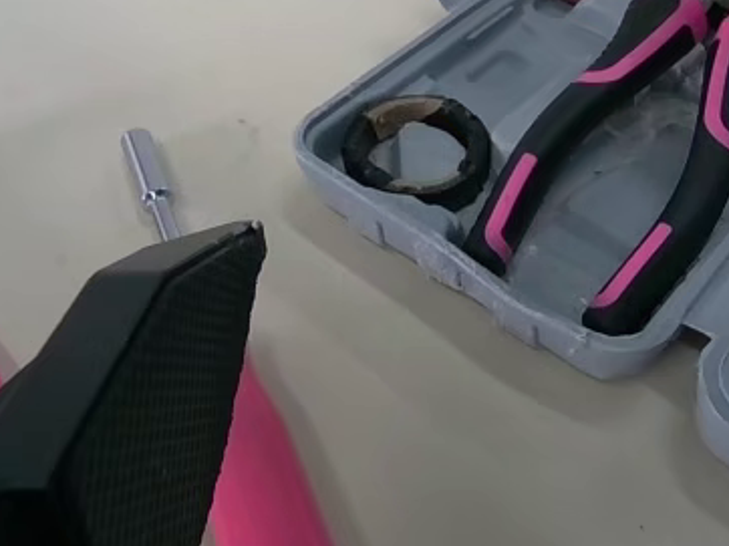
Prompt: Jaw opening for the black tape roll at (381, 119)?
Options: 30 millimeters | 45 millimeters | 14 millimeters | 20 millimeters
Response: 45 millimeters

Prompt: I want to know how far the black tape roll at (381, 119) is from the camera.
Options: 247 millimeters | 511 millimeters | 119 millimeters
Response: 247 millimeters

